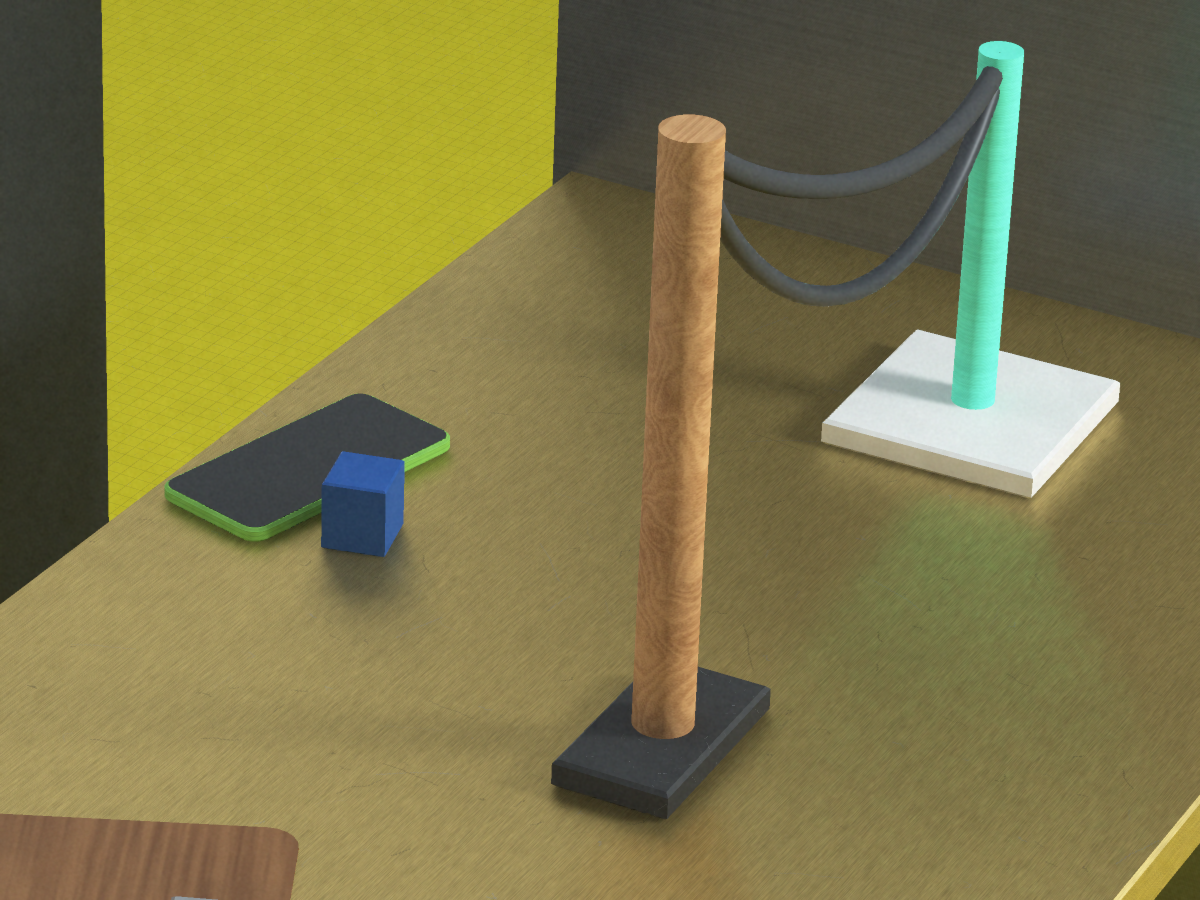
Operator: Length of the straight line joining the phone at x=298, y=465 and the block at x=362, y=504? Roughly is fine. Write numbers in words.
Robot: nine centimetres
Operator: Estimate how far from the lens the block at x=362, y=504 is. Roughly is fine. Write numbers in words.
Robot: two hundred forty-six centimetres
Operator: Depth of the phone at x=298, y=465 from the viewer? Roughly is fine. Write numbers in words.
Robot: two hundred fifty-three centimetres
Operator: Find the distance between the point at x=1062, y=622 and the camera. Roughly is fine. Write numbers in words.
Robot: two hundred forty-four centimetres
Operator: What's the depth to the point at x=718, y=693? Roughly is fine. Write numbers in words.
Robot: two hundred thirty-four centimetres
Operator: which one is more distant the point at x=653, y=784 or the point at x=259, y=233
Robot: the point at x=259, y=233
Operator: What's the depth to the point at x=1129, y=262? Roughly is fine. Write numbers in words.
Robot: two hundred seventy-two centimetres
